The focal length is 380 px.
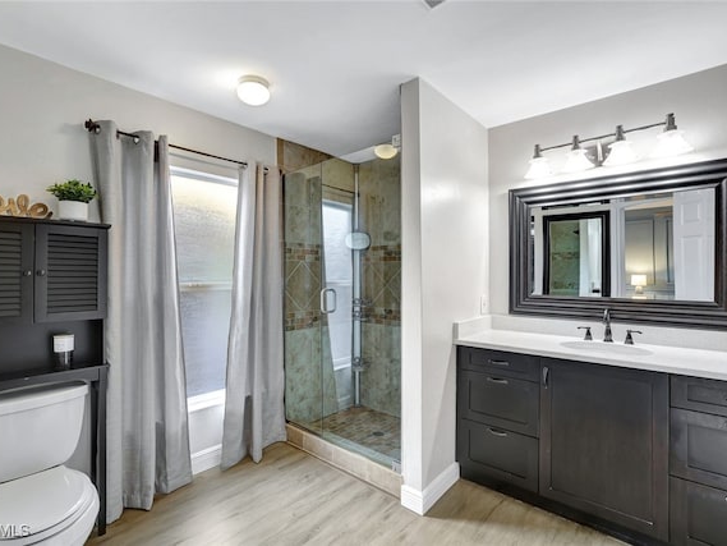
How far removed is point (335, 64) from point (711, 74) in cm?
202

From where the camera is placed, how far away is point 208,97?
2.31 meters

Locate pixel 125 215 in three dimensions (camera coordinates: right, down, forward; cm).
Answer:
(-136, -33, 210)

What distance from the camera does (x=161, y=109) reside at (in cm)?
230

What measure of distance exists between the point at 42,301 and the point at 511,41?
251 cm

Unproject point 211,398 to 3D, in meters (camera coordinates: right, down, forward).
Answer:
(-1.08, 0.89, 2.65)

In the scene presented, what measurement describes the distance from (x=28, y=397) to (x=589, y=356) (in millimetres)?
2729

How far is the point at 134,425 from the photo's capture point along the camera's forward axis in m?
2.13

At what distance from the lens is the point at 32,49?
178 centimetres

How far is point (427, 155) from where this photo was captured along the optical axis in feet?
7.17

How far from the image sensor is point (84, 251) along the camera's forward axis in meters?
1.84

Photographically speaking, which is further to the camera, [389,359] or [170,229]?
[389,359]

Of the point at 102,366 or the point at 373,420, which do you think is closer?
the point at 102,366

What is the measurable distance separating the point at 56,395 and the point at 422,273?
192cm

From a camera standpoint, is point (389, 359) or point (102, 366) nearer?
point (102, 366)

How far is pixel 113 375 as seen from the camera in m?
1.95

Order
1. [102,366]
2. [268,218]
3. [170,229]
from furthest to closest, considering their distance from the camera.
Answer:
[268,218], [170,229], [102,366]

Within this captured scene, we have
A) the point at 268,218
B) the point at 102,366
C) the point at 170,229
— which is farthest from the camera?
the point at 268,218

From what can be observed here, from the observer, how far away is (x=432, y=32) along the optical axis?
1732 millimetres

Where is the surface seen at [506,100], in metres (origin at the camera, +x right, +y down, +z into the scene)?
(0.91, -1.10, 2.43)

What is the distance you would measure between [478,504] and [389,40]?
2.54 m

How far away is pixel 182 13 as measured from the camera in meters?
1.57

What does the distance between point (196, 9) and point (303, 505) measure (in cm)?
254
